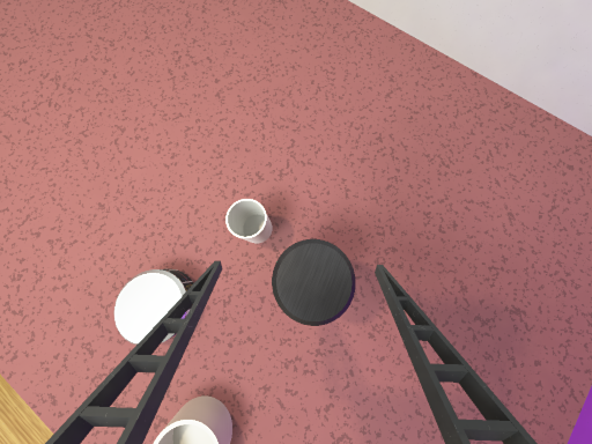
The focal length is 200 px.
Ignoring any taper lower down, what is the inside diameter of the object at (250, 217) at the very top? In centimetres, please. 4.1
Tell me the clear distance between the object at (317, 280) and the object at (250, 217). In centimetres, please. 3.7
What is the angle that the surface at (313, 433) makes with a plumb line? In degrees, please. 90
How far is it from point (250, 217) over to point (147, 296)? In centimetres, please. 15.1
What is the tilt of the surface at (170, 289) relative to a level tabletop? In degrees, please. 1
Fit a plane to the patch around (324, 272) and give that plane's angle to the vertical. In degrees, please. 90
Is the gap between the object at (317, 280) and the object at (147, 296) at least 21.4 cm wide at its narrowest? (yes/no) No.
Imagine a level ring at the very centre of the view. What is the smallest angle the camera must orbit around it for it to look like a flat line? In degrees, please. 78
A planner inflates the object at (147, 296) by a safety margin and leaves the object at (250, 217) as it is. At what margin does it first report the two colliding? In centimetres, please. 8.7
